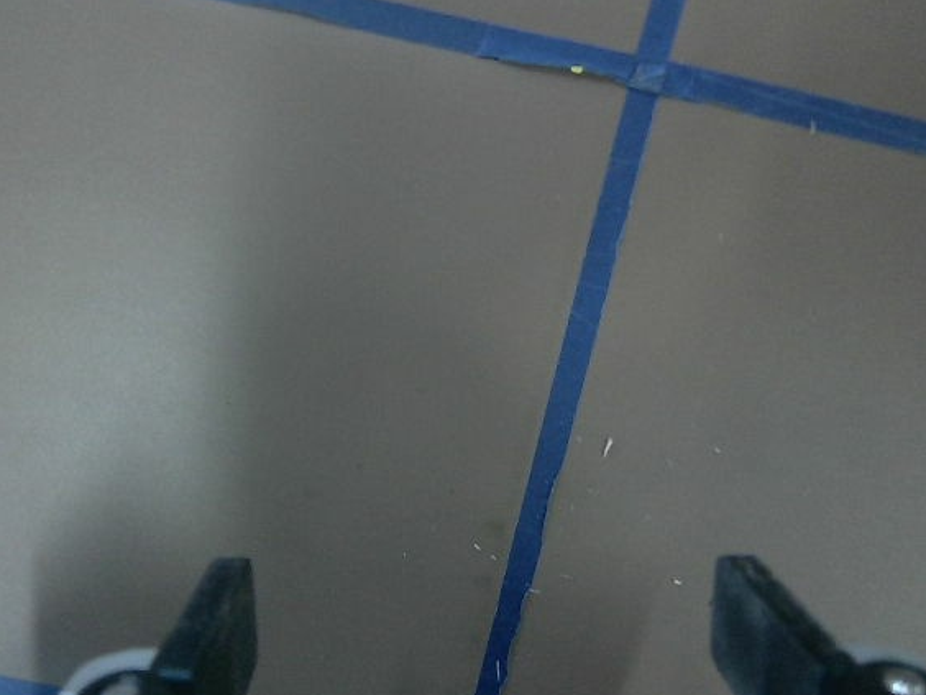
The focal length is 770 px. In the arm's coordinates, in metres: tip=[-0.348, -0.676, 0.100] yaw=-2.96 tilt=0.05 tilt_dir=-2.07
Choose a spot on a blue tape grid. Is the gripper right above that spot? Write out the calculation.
Blue tape grid: pixel (647, 73)
Where the gripper would land: (461, 448)
Offset right in the image ≈ 0.057 m
Offset up in the image ≈ 0.115 m
Image right, in the arm's axes = (cos(yaw), sin(yaw)) = (cos(-2.96), sin(-2.96)) = (-0.984, -0.181)
Image up, in the arm's axes = (-sin(yaw), cos(yaw)) = (0.181, -0.984)
Move = offset right × image right + offset up × image up = 0.057 × (-0.984, -0.181) + 0.115 × (0.181, -0.984) = (-0.035, -0.123) m
Target = tip + move = (-0.348, -0.676) + (-0.035, -0.123) = (-0.383, -0.799) m
Distance to move = √((-0.035)² + (-0.123)²) = 0.128 m
Lined up (within 0.02 m)? 0.128 ≥ 0.02, so no
